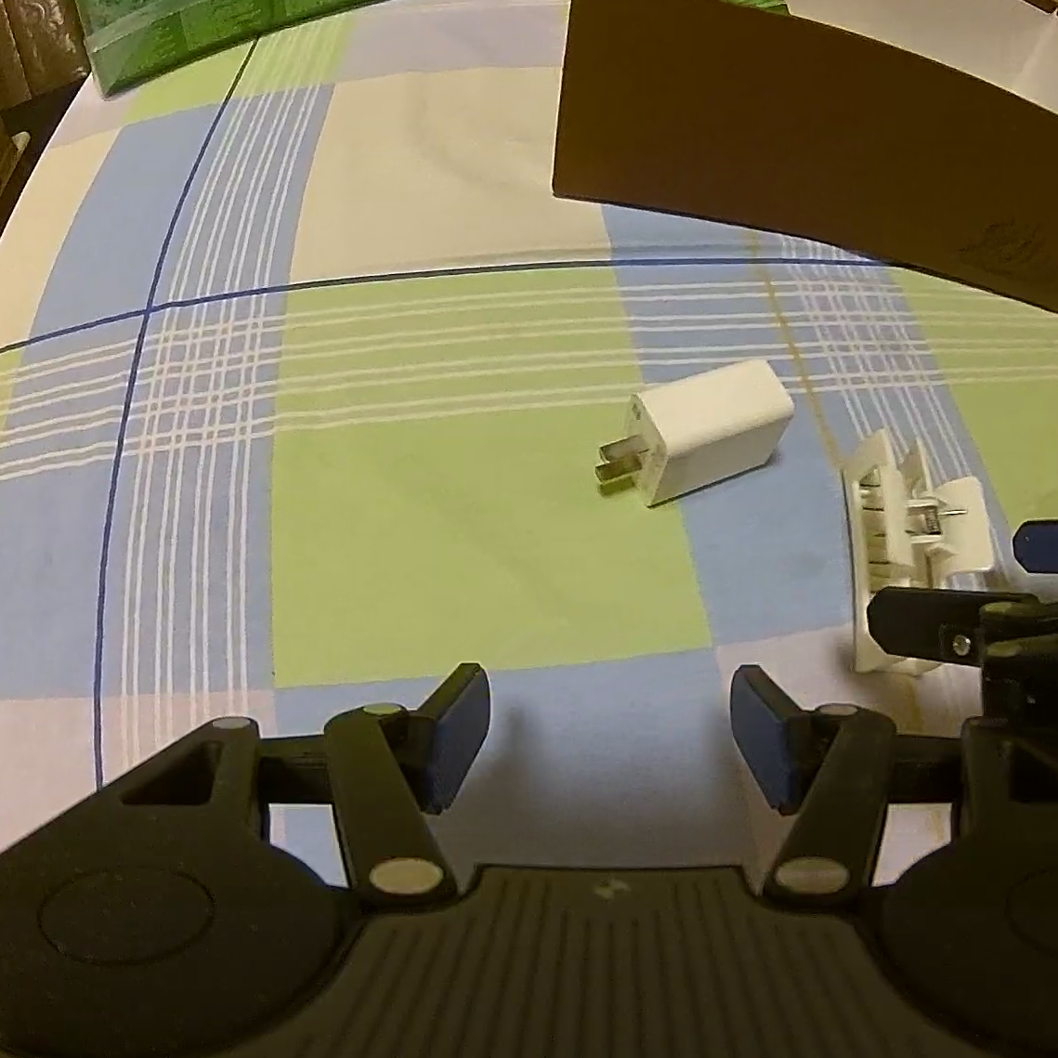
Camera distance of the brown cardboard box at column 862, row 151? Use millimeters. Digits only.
245
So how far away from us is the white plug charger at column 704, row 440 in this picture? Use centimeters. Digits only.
21.0
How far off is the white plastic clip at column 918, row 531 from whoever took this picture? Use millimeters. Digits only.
200
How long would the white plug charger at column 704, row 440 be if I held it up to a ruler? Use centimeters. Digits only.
6.7
